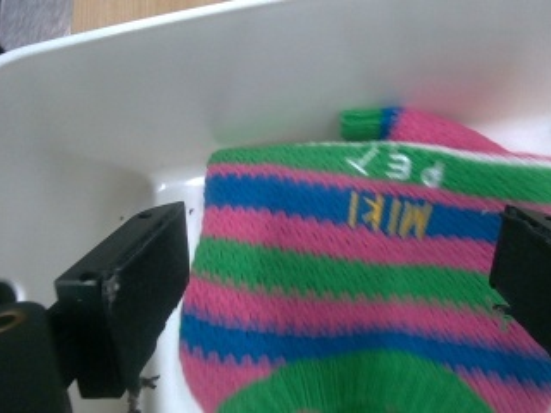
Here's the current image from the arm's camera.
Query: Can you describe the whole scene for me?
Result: A knitted sock with pink, green and blue stripes lies folded in a white tub, with yellow lettering reading "MIKI" upside down on a blue band. Black gripper fingers reach in from the left and right. Beyond the tub's rim, a bit of a wood-coloured surface and something grey can be seen.
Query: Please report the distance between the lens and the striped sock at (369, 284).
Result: 14.7cm
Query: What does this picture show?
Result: A folded, striped knitted sock lies in a white tub between the black fingers of a gripper.
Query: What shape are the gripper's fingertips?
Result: Blocky and roughly rectangular
